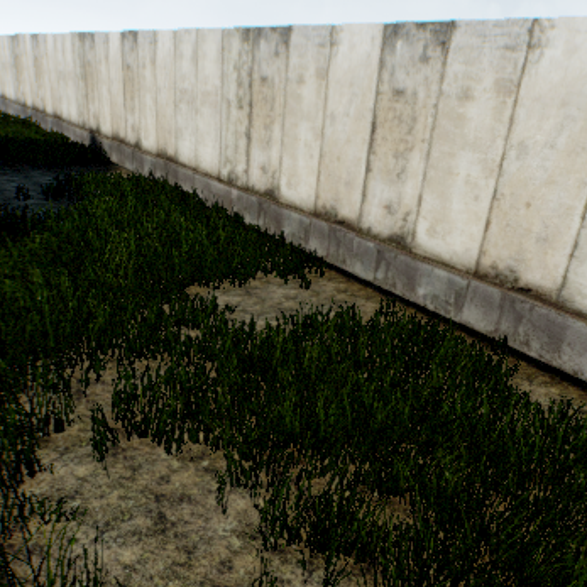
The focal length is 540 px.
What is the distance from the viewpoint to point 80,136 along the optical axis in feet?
70.1

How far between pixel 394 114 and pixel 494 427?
520 cm

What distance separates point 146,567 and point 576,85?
6.22m

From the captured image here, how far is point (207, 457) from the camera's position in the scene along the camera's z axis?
4386 millimetres

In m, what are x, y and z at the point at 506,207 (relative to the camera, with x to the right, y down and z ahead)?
(2.66, -1.04, 6.81)

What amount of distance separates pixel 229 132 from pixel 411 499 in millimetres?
10028

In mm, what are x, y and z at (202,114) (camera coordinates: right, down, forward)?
(-2056, -4005, 13259)

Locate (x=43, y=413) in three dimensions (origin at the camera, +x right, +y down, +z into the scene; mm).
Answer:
(-2210, 1080, 4821)

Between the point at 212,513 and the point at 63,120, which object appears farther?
the point at 63,120

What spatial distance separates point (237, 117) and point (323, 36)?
3074 millimetres

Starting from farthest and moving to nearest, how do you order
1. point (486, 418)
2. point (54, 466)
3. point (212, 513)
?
point (486, 418), point (54, 466), point (212, 513)

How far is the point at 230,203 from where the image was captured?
1257 centimetres

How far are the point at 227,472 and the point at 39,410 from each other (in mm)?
1612

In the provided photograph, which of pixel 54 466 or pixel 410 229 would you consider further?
pixel 410 229

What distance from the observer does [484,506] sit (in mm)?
3658

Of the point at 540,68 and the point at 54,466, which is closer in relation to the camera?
the point at 54,466

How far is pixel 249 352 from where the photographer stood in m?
5.70

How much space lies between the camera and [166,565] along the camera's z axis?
3280mm

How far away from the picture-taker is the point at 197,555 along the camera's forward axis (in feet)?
11.1

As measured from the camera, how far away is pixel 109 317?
646 centimetres

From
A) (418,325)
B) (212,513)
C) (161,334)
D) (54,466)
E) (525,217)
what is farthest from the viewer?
(418,325)

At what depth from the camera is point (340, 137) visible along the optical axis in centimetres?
929

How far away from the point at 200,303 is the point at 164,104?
907cm
